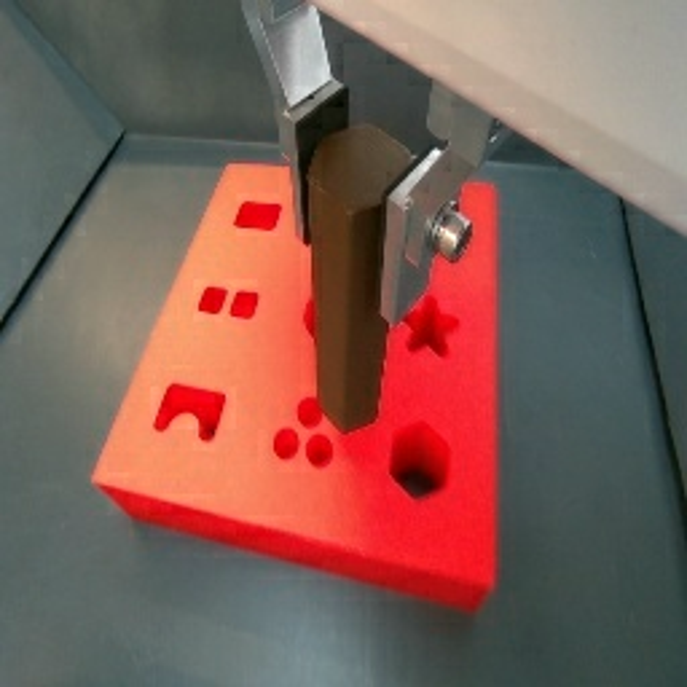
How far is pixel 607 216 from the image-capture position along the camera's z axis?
0.376 meters

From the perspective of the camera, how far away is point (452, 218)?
10.9 cm

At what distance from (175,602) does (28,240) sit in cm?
31.7

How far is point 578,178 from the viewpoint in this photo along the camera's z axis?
40.1cm

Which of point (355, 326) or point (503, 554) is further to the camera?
point (503, 554)

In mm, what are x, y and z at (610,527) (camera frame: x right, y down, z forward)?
(171, 86, 258)

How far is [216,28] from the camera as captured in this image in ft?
1.324

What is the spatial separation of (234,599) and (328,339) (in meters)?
0.164

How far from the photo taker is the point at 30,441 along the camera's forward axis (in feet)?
1.052

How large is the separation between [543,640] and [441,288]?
17.0 centimetres

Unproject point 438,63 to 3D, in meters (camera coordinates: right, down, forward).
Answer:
(0.019, -0.039, 0.077)

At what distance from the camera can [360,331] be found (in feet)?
0.509

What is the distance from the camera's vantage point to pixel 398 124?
0.418m

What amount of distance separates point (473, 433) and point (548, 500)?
7.4 centimetres

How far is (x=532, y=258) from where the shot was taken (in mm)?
360

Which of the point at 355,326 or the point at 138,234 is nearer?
the point at 355,326

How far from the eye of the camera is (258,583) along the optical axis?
0.261 m

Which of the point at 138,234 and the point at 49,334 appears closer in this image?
the point at 49,334

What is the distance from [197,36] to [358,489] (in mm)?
374

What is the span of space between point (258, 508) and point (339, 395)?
0.085m

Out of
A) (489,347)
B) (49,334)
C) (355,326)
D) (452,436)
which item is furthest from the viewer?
(49,334)

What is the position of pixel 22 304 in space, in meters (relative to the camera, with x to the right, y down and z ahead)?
(-0.293, -0.027, 0.388)

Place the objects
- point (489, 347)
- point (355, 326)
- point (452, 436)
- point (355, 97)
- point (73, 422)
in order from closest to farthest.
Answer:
1. point (355, 326)
2. point (452, 436)
3. point (489, 347)
4. point (73, 422)
5. point (355, 97)
